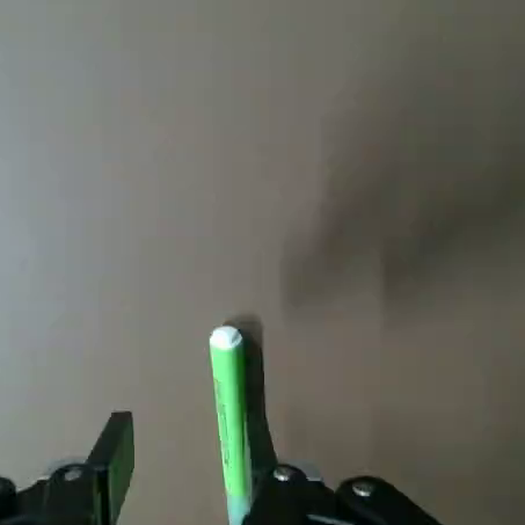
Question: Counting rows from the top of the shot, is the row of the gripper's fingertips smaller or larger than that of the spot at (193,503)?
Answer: Smaller

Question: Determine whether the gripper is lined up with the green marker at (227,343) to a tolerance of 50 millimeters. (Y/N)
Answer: Y

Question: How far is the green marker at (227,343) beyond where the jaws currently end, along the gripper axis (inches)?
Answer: About 2.3 inches

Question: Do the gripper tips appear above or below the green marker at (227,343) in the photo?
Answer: Below

